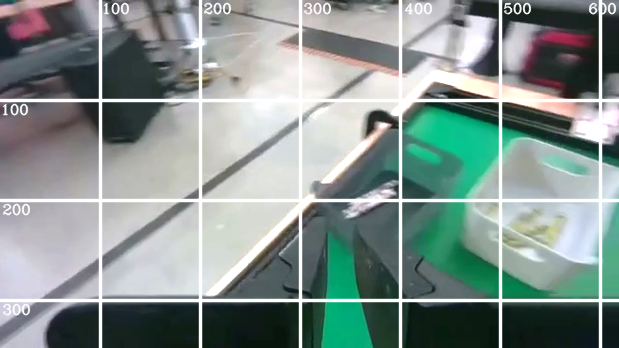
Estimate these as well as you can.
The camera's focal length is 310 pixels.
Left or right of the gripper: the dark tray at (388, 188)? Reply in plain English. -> From the hand's current position, the dark tray at (388, 188) is to the right.
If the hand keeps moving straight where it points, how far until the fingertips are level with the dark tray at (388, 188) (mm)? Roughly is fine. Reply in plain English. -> Moving straight along its axis, the tool tip reaches the level of the dark tray at (388, 188) after 380mm.
